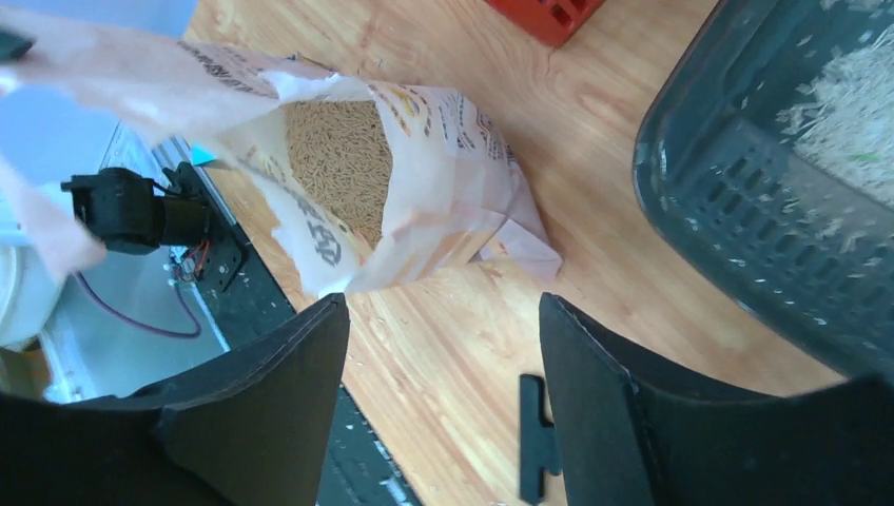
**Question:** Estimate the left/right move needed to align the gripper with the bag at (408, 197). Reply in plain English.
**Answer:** Compared with the fingertips, the bag sits off to the side by 1.0 centimetres left.

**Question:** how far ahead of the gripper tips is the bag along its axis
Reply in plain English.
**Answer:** To be level with the bag, the gripper must still advance 6.7 centimetres.

